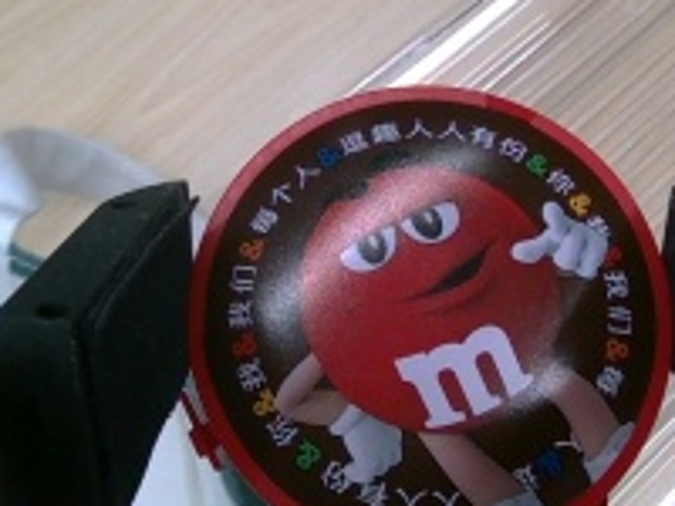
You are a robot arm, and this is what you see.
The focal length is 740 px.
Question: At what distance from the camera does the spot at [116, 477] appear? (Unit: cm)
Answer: Its depth is about 7.6 cm.

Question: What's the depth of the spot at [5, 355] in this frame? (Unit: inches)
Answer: It's roughly 2.8 in from the lens.

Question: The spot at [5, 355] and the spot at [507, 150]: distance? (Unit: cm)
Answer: Roughly 6.0 cm in a straight line.

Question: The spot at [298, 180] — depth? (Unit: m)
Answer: Roughly 0.092 m from the viewpoint.

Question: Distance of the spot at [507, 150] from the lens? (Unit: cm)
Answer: The spot at [507, 150] sits about 9.0 cm away.

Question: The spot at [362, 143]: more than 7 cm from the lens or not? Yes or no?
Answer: Yes.

